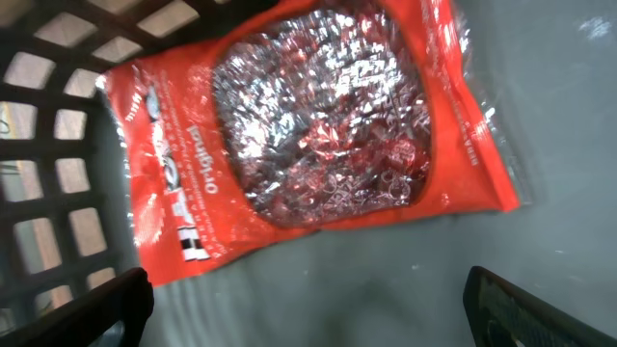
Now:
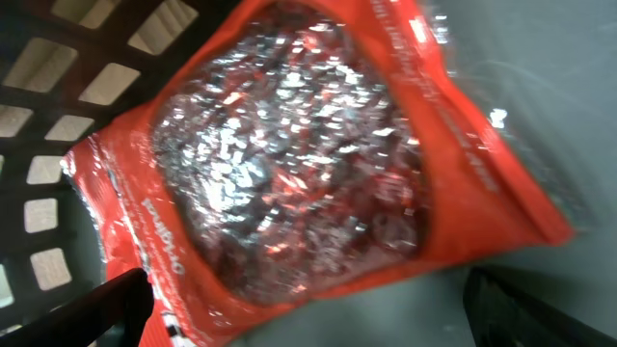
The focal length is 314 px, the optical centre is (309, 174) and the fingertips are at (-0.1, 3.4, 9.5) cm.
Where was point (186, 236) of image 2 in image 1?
[227, 162]
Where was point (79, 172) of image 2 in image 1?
[115, 92]
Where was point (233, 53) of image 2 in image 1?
[301, 19]
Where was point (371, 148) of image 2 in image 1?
[394, 119]
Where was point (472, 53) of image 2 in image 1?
[480, 63]
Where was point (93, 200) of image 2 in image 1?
[125, 120]
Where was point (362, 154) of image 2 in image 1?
[387, 122]
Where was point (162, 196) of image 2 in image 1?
[211, 125]
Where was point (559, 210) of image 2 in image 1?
[514, 187]
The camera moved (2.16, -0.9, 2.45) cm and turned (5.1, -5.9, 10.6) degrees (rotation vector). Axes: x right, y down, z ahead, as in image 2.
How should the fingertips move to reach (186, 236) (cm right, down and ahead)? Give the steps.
Same point in image 1: (227, 162)
Lens distortion: small
Corrected for the turn = (227, 162) rotated by (-5.1, 5.9, -10.6) degrees = (262, 202)
Parallax in x = 262 - 186 = 76 px
Pixels from centre = 262 - 309 = -47 px
Depth = (focal length * move right - pixels from centre * move ahead) / parallax = (314 * 2.16 - (-47) * 2.45) / 76 = (678.24 - (-115.15)) / 76 = 793.39 / 76 = 10.4 cm
Right of the camera = (x - centre x) * depth / focal length = (186 - 309) * 10.4 / 314 = -4.1 cm
Down from the camera = (y - centre y) * depth / focal length = (236 - 174) * 10.4 / 314 = 2.1 cm
Offset = (right, down, depth) - fingertips = (-4.1, 2.1, 10.4) - (-0.1, 3.4, 9.5) = (-4.0, -1.3, 0.9) cm
If I closed now, would that point be between the fingertips? maybe
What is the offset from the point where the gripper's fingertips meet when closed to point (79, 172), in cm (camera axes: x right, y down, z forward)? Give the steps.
Same point in image 1: (115, 92)
Lens distortion: small
Corrected for the turn = (115, 92) rotated by (-5.1, 5.9, -10.6) degrees = (151, 156)
Parallax in x = 151 - 79 = 72 px
Pixels from centre = 151 - 309 = -158 px
Depth = (focal length * move right - pixels from centre * move ahead) / parallax = (314 * 2.16 - (-158) * 2.45) / 72 = (678.24 - (-387.1)) / 72 = 1065.34 / 72 = 14.8 cm
Right of the camera = (x - centre x) * depth / focal length = (79 - 309) * 14.8 / 314 = -10.8 cm
Down from the camera = (y - centre y) * depth / focal length = (172 - 174) * 14.8 / 314 = -0.1 cm
Offset = (right, down, depth) - fingertips = (-10.8, -0.1, 14.8) - (-0.1, 3.4, 9.5) = (-10.7, -3.5, 5.3) cm
If I closed now, would that point be between the fingertips? no
